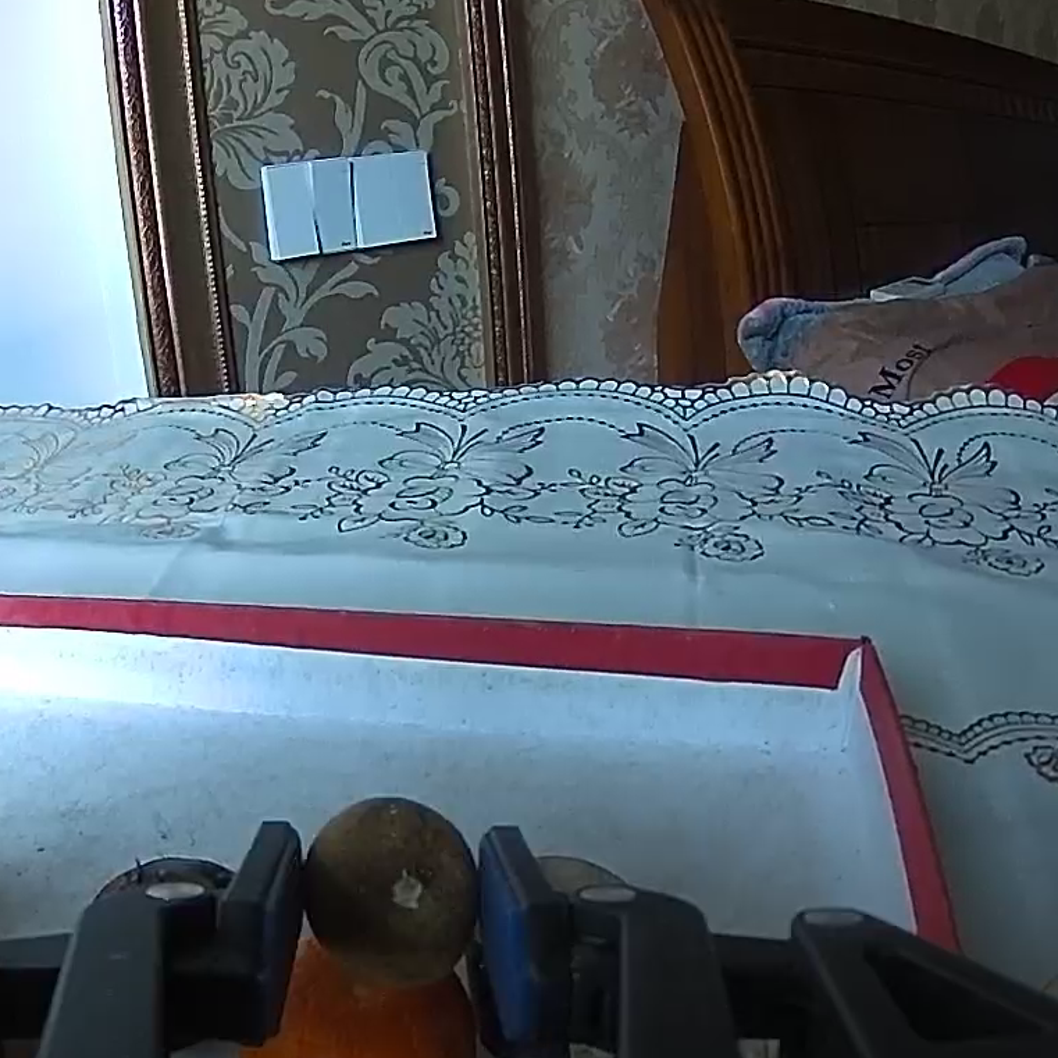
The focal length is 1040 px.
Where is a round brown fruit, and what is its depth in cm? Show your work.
Pixel: (391, 890)
Endpoints: (390, 798), (390, 985)
Size in the image = 985 − 798 = 187 px
Physical size ≈ 2.6 cm
Depth = focal length × physical size ÷ size in the image = 1040 × 2.6 ÷ 187 = 14.5 cm
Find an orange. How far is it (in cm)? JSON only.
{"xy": [360, 1053], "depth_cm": 16.3}
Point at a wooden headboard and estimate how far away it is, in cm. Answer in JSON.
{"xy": [854, 149], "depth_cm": 116.3}
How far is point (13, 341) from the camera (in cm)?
88.9
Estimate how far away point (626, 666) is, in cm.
27.9
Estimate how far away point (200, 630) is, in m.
0.312
